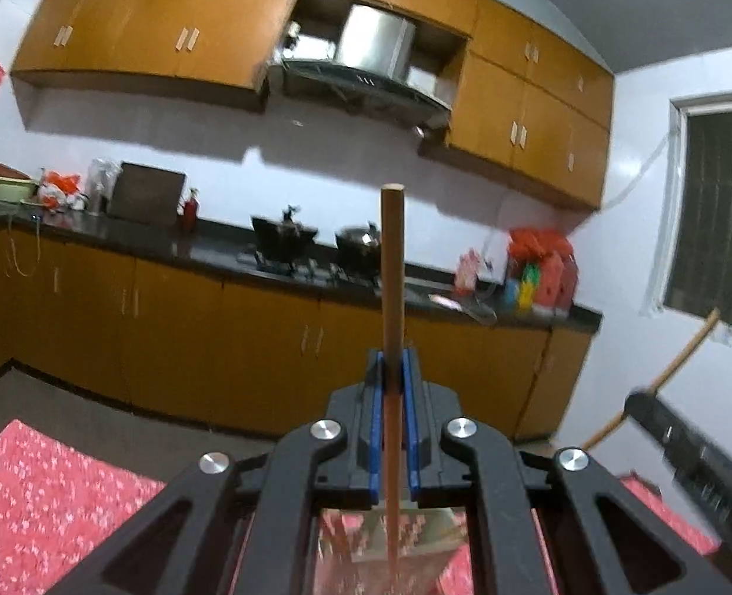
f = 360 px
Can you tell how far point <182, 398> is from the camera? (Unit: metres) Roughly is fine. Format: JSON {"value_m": 1.4}
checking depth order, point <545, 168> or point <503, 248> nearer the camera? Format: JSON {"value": "point <545, 168>"}
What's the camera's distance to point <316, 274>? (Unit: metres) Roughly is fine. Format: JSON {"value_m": 1.5}
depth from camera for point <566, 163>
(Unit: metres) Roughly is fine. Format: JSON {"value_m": 1.7}
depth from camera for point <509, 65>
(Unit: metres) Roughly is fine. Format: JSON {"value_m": 1.5}
